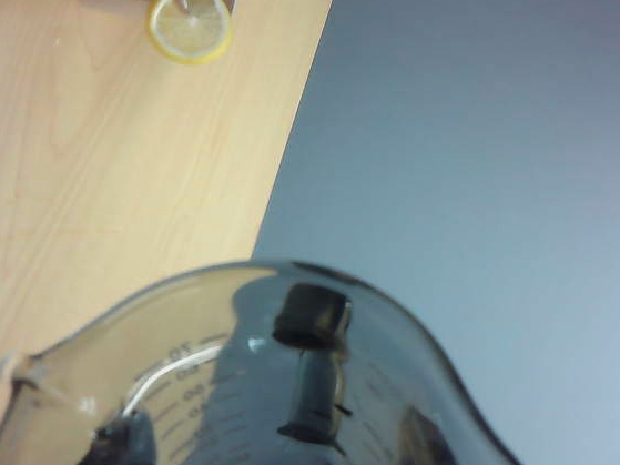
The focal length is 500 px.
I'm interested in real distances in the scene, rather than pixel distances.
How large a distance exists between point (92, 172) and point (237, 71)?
0.252m

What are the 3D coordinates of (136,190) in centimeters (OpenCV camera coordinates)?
(-15.4, -3.8, 45.4)

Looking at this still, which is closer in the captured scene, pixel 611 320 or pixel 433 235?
pixel 611 320

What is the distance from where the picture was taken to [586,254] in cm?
77.8

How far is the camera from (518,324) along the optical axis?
0.754 m

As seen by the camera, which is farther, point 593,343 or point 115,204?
point 593,343

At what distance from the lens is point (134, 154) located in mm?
441

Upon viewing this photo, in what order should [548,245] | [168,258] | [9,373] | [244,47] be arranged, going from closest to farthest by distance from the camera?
1. [9,373]
2. [168,258]
3. [244,47]
4. [548,245]

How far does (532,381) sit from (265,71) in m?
0.567

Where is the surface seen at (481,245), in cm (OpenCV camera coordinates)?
(28.3, 2.2, 82.6)

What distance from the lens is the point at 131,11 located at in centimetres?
34.3

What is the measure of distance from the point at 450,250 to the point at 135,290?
536 mm

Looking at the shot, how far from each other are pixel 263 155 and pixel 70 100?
1.162 ft

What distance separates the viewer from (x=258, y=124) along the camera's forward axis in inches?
26.26

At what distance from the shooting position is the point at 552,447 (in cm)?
67.8

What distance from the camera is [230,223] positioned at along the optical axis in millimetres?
640

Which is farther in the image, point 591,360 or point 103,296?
point 591,360

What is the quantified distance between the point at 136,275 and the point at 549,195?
0.678 metres

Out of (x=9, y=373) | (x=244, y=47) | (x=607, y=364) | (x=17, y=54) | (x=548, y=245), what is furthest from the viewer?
(x=548, y=245)

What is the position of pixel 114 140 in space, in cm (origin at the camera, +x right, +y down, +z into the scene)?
(-15.9, -7.5, 41.5)

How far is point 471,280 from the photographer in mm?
803

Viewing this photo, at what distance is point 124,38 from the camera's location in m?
0.404

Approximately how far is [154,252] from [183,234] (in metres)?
0.051
